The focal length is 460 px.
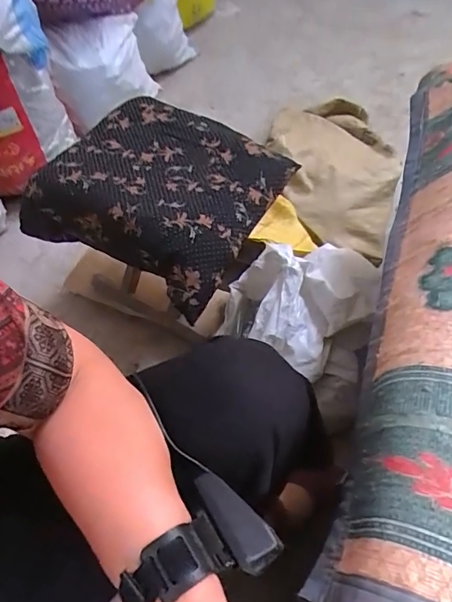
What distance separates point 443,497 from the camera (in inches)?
12.36

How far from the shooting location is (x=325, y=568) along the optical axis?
1.136ft

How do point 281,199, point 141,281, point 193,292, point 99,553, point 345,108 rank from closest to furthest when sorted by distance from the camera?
point 99,553
point 193,292
point 141,281
point 281,199
point 345,108

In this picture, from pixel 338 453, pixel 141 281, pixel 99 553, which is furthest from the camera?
pixel 141 281

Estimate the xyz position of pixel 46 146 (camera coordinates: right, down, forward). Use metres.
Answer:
(-0.417, -0.359, 1.071)

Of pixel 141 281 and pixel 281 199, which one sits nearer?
pixel 141 281

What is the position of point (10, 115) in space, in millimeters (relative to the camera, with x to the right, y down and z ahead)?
(-456, -394, 976)

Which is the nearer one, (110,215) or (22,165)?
(110,215)

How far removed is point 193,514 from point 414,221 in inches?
15.60

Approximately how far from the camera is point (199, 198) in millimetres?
711

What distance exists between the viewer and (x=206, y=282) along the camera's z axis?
26.03 inches

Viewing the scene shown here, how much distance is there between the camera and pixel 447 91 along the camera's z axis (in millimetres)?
633

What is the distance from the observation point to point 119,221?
693 mm

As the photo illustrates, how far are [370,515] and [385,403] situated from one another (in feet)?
0.298

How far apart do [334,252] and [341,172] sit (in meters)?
0.295

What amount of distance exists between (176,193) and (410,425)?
498 mm

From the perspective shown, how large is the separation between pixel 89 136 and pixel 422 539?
0.755 meters

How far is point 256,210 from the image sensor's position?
0.723 m

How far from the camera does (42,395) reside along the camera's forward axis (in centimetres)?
32.2

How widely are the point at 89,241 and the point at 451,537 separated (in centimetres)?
64.2

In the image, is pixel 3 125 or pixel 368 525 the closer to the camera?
pixel 368 525

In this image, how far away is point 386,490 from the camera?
334 mm

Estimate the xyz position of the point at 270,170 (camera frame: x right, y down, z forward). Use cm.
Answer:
(7.4, -21.6, 76.3)
